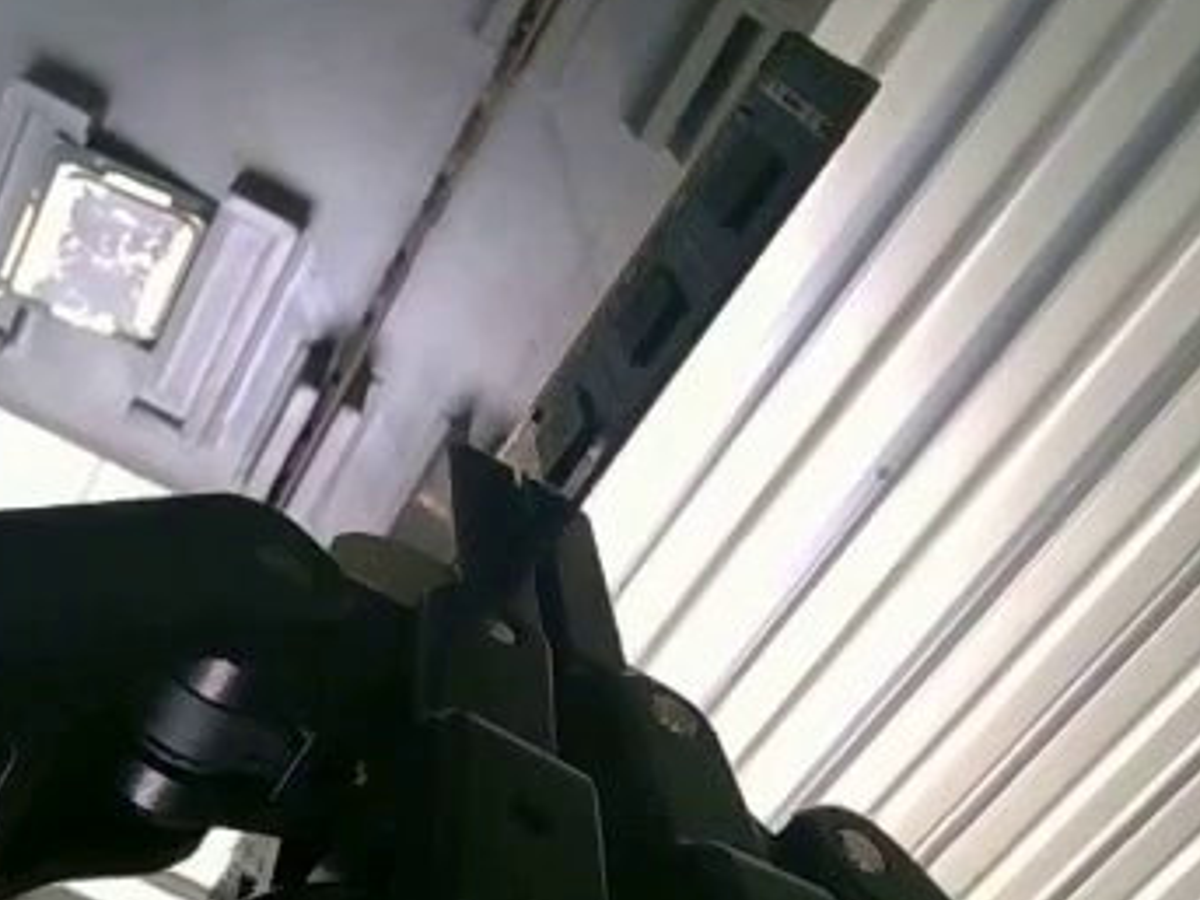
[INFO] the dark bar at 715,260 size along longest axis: 5 centimeters
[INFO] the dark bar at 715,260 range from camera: 14 centimeters
